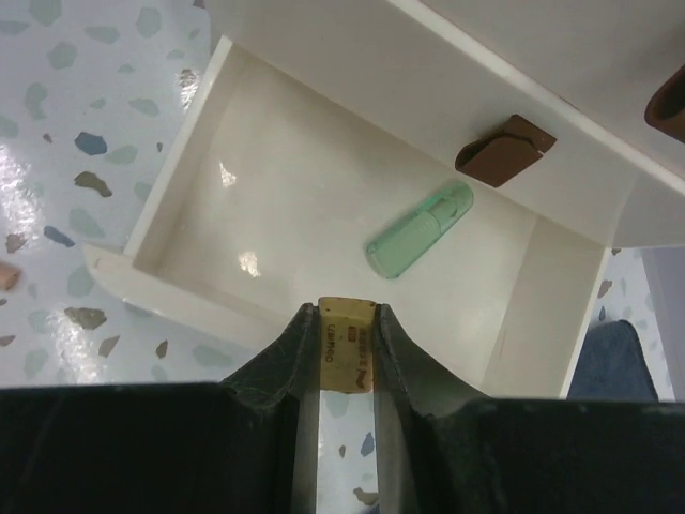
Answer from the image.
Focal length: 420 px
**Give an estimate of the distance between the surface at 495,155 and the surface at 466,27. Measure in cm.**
approximately 5.5 cm

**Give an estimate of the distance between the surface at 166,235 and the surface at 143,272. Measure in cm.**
approximately 6.1 cm

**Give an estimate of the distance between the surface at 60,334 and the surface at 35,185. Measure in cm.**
approximately 8.1 cm

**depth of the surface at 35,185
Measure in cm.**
approximately 22.2 cm

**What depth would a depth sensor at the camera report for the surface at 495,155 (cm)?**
approximately 16.6 cm

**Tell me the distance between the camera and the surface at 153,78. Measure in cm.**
approximately 24.0 cm

